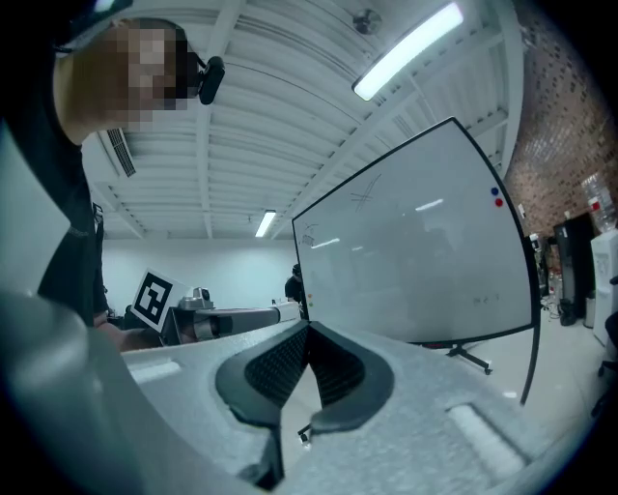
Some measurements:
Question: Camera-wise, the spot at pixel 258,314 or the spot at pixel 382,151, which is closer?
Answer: the spot at pixel 258,314

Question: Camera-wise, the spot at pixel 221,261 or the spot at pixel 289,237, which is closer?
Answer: the spot at pixel 221,261

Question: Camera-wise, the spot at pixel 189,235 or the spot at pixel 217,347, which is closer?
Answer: the spot at pixel 217,347

